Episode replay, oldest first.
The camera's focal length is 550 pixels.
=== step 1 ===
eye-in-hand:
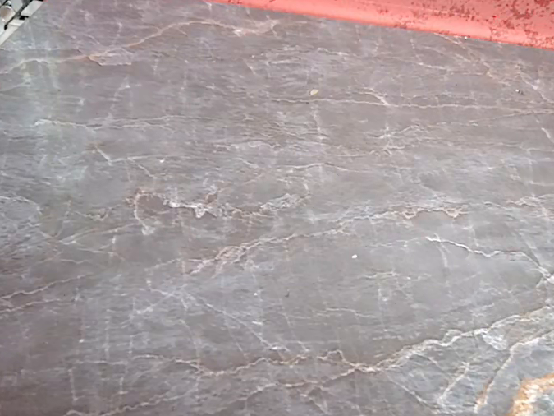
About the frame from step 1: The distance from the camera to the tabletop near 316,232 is 26.4 cm.
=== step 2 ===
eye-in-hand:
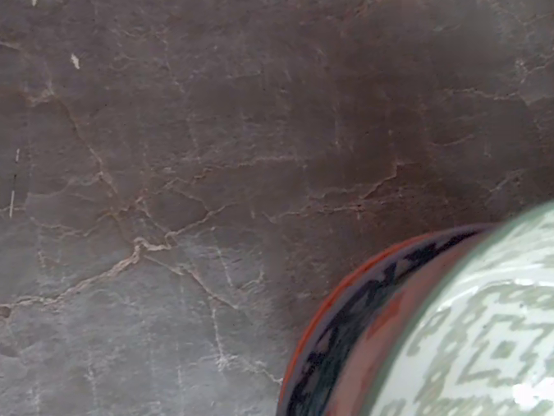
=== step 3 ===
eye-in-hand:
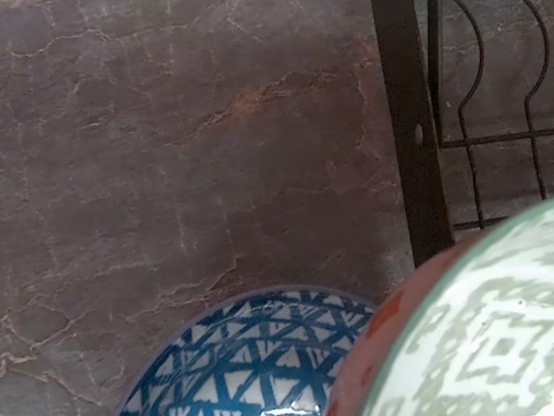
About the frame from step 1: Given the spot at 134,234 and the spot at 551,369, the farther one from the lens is the spot at 134,234.
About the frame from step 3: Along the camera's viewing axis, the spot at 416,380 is 13.6 cm out.
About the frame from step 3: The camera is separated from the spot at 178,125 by 28.0 cm.
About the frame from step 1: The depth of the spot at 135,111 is 32.3 cm.
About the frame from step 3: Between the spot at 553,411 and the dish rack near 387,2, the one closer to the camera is the spot at 553,411.
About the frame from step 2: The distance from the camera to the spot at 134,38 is 22.8 cm.
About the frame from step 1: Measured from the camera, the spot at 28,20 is 39.0 cm away.
